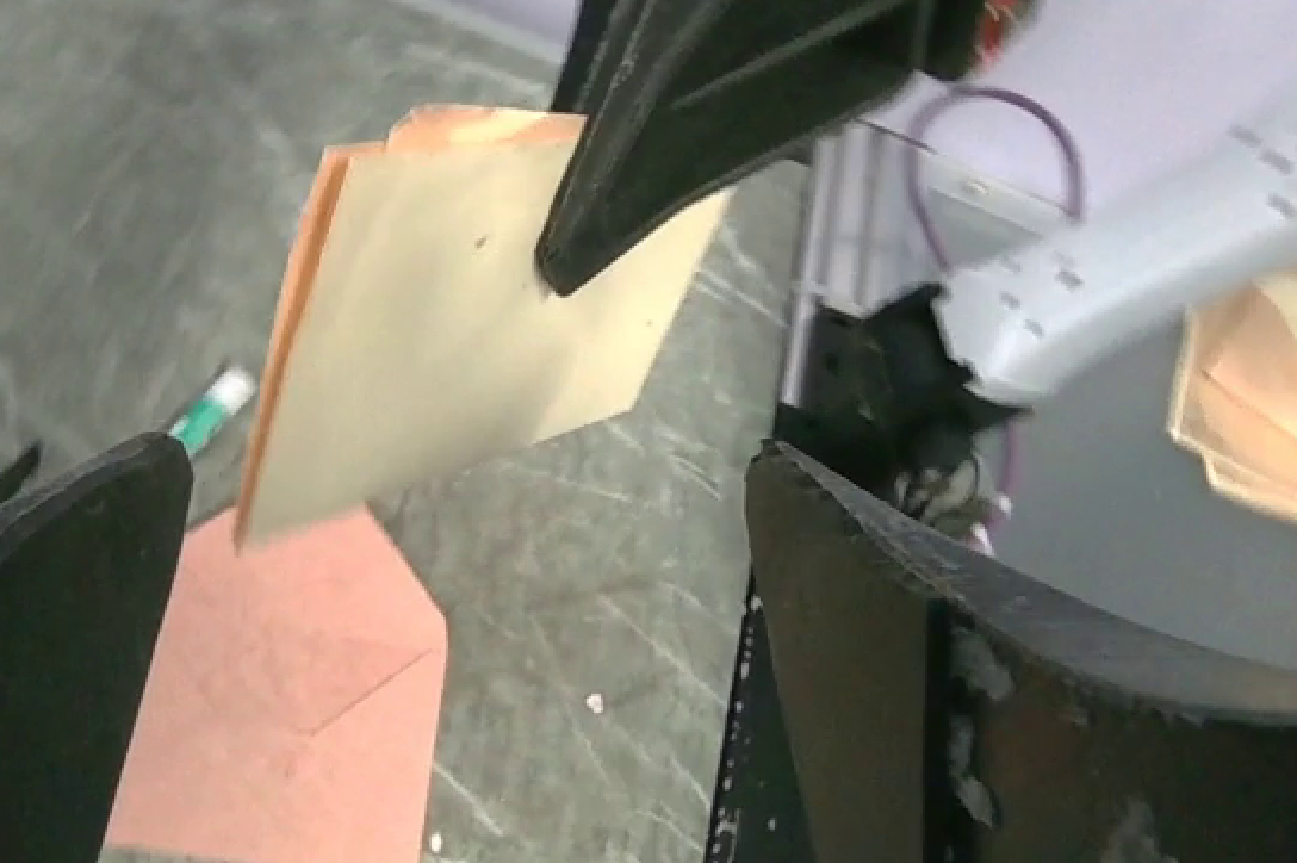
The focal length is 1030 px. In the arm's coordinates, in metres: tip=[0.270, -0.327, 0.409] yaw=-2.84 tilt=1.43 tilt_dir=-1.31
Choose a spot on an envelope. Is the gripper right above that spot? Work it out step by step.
Envelope: pixel (294, 692)
Where the gripper would land: (276, 795)
Gap right in the image ≈ 0.003 m
Gap up in the image ≈ 0.047 m
Image right, in the arm's axes = (cos(yaw), sin(yaw)) = (cos(-2.84), sin(-2.84)) = (-0.955, -0.297)
Image up, in the arm's axes = (-sin(yaw), cos(yaw)) = (0.297, -0.955)
Move = gap right × image right + gap up × image up = 0.003 × (-0.955, -0.297) + 0.047 × (0.297, -0.955) = (0.011, -0.046) m
Goal = tip + move = (0.270, -0.327) + (0.011, -0.046) = (0.281, -0.373) m
Distance to move = √(0.011² + (-0.046)²) = 0.047 m
Lined up (within 0.02 m)? 0.047 ≥ 0.02, so no
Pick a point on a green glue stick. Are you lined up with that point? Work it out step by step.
Green glue stick: pixel (230, 389)
Where the gripper would land: (276, 795)
Gap right in the image ≈ -0.049 m
Gap up in the image ≈ 0.196 m
Image right, in the arm's axes = (cos(yaw), sin(yaw)) = (cos(-2.84), sin(-2.84)) = (-0.955, -0.297)
Image up, in the arm's axes = (-sin(yaw), cos(yaw)) = (0.297, -0.955)
Move = gap right × image right + gap up × image up = -0.049 × (-0.955, -0.297) + 0.196 × (0.297, -0.955) = (0.105, -0.173) m
Goal = tip + move = (0.270, -0.327) + (0.105, -0.173) = (0.375, -0.500) m
Distance to move = √(0.105² + (-0.173)²) = 0.202 m
Lined up (within 0.02 m)? 0.202 ≥ 0.02, so no
